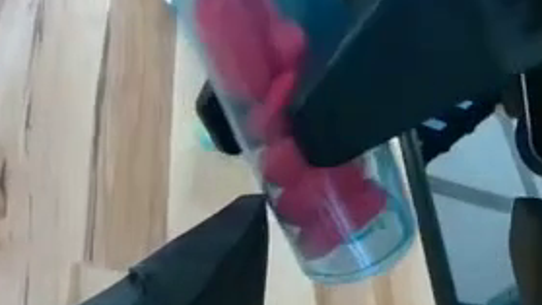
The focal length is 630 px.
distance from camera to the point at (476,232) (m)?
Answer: ~1.903 meters
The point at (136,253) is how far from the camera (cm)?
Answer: ~31.5 centimeters
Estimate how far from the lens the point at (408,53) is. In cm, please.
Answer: ~10.3 centimeters
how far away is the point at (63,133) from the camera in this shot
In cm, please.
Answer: ~33.1 centimeters
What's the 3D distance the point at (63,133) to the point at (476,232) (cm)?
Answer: ~175.8 centimeters
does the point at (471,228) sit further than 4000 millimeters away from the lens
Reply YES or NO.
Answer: NO
